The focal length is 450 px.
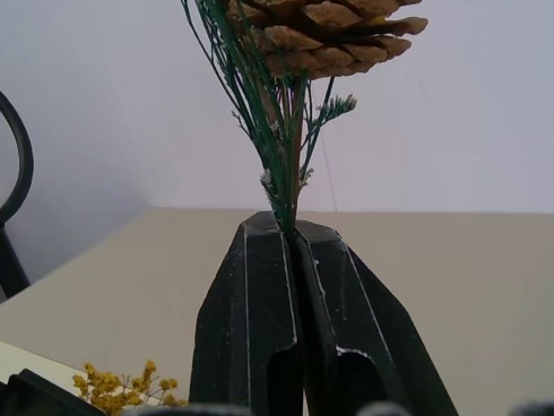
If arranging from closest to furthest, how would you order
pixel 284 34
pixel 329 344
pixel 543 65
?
pixel 329 344 → pixel 284 34 → pixel 543 65

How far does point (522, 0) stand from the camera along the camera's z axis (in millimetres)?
464

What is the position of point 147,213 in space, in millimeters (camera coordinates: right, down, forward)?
(-263, 10, 896)

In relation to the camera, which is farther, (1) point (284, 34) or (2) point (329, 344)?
(1) point (284, 34)

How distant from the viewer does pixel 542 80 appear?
49.1cm

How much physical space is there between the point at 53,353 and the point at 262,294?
1.773ft

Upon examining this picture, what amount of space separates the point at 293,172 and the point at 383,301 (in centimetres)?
3.1

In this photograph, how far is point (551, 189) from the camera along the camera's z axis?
0.536m

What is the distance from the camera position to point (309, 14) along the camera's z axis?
82 mm

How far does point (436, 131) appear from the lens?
0.568m

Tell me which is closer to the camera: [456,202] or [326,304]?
[326,304]

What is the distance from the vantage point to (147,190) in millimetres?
864

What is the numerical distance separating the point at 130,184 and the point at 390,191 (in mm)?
510

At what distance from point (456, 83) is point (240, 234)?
52.3 cm

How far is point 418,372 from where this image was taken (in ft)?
0.203

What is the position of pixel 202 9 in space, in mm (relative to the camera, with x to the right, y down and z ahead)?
(-15, -42, 91)

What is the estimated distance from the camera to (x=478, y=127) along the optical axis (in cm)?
54.3

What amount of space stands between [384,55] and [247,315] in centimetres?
5.6

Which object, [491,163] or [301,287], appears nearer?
[301,287]

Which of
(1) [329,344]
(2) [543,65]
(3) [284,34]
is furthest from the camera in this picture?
(2) [543,65]

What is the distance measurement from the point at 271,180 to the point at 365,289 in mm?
31

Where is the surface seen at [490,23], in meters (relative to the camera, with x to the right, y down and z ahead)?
(0.230, -0.200, 0.487)

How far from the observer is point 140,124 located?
2.630 feet
